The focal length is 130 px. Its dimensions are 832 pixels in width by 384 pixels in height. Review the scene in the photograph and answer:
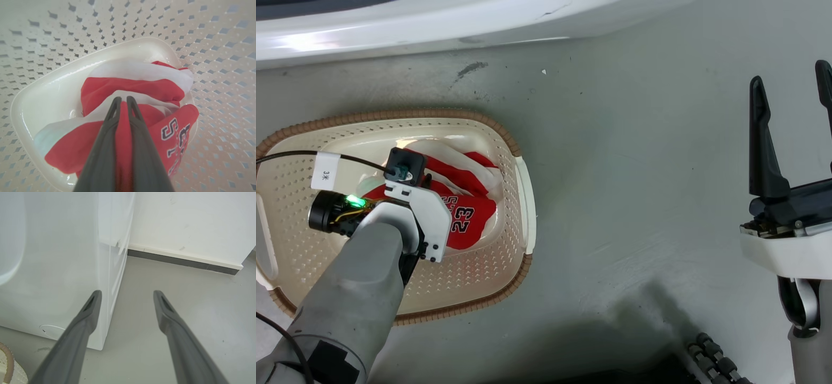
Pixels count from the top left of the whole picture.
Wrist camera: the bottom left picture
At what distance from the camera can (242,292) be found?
0.722m

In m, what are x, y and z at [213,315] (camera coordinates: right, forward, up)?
(0.378, 0.581, -0.123)

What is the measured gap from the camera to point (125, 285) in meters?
0.650

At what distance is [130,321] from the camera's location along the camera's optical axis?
512 mm

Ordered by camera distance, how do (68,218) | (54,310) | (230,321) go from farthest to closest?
1. (230,321)
2. (54,310)
3. (68,218)

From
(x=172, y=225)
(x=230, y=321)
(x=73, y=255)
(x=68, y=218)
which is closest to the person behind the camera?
(x=68, y=218)

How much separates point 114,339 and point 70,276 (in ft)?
1.097

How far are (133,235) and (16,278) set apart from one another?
649 mm

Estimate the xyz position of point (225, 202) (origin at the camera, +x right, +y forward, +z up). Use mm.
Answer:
(442, 576, 390)

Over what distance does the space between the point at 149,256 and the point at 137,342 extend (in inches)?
21.55

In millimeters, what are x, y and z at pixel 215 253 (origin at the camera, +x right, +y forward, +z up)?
(497, 743, 196)

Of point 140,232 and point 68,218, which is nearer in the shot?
point 68,218

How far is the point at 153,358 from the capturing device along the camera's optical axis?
423 mm

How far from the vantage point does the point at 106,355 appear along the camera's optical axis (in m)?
0.410

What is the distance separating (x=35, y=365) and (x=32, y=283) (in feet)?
0.986

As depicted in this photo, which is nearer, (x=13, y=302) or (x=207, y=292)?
(x=13, y=302)

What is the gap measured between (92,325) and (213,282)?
33.10 inches

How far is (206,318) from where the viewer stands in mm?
567

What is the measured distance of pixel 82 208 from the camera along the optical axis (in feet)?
0.385

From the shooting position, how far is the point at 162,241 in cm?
74.6

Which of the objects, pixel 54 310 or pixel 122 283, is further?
pixel 122 283

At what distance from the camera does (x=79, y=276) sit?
18.0 cm

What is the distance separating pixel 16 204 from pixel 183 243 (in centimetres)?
74.9
